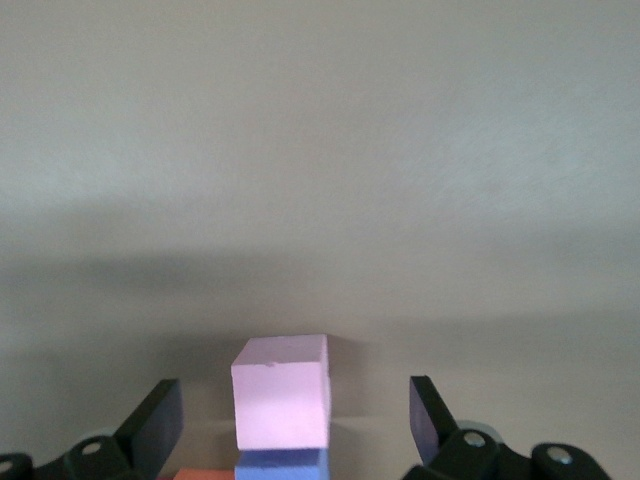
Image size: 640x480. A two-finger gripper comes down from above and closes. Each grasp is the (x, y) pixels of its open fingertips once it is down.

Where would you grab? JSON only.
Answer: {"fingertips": [[231, 388], [342, 385]]}

